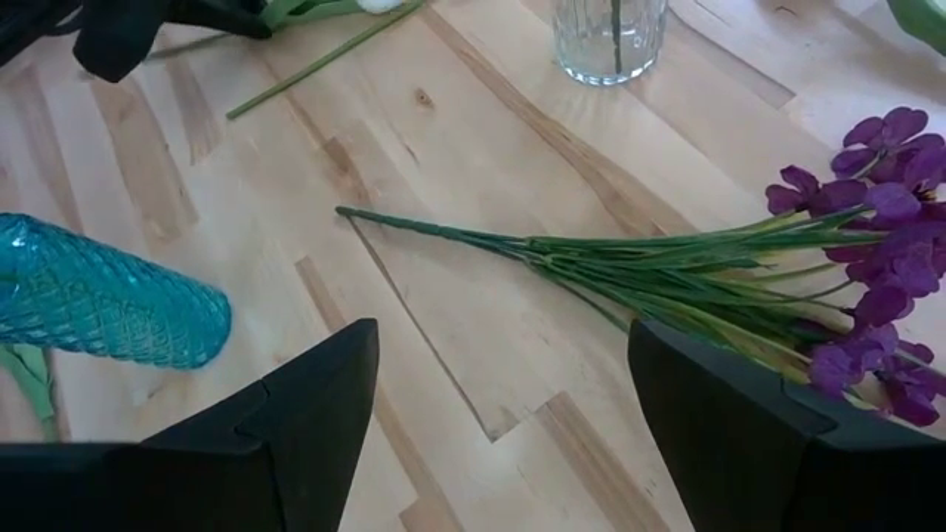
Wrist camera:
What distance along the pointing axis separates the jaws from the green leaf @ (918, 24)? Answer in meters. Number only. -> 0.165
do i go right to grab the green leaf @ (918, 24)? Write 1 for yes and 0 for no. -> 1
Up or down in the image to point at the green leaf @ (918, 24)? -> up
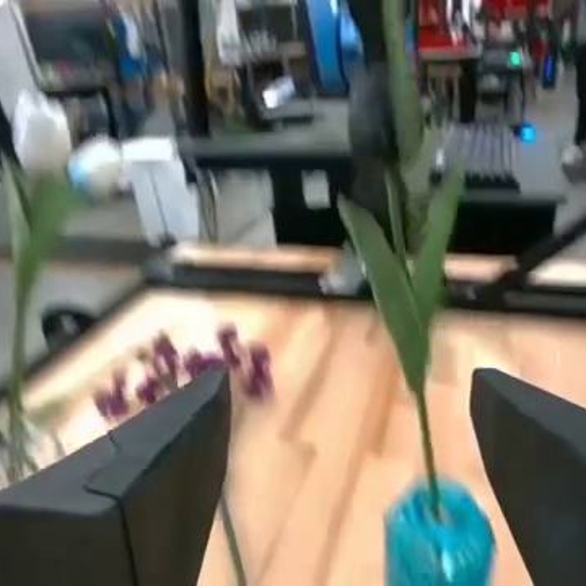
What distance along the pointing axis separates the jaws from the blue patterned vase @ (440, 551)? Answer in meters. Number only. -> 0.094
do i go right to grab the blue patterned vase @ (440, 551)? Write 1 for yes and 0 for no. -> 1
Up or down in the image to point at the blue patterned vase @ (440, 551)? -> down
